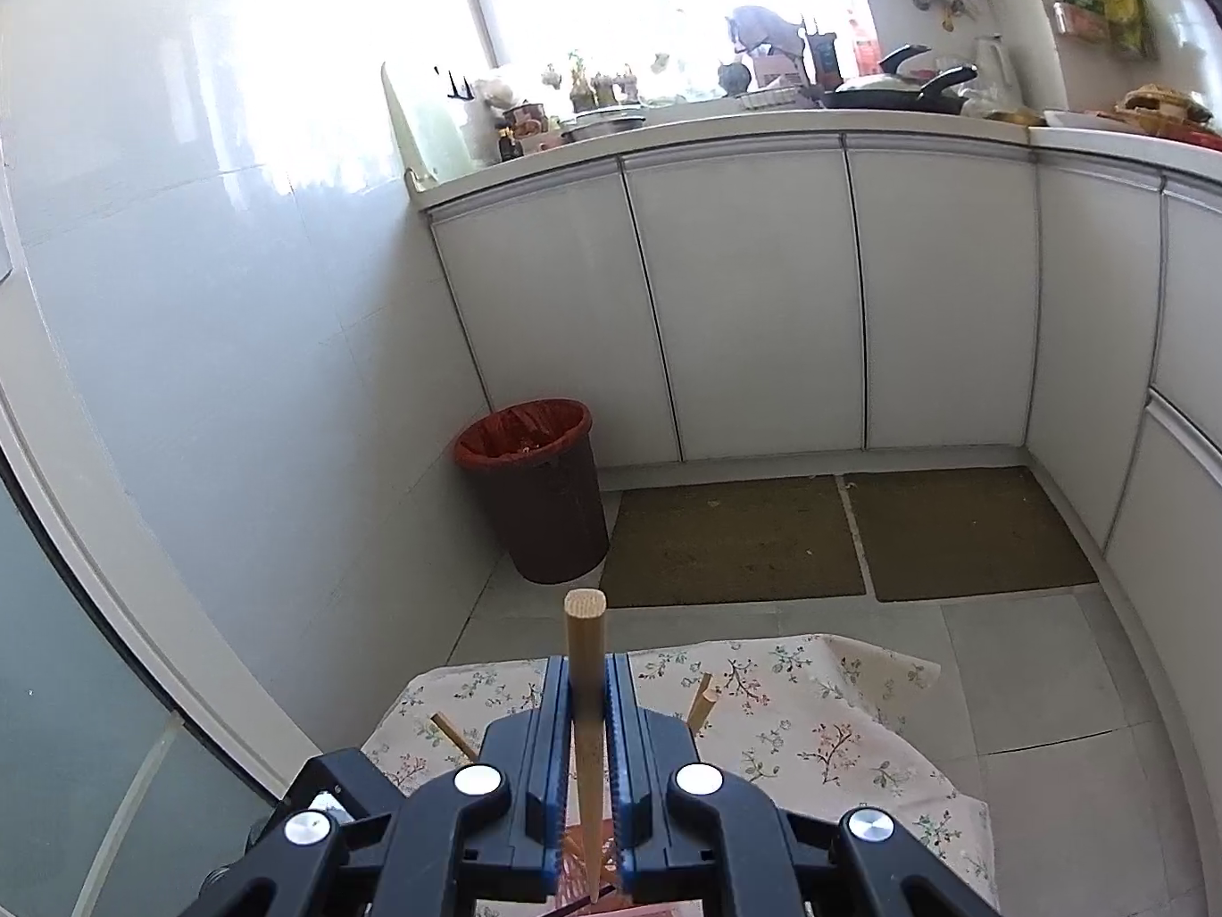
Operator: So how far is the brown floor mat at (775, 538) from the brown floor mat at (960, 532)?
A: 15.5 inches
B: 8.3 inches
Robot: A
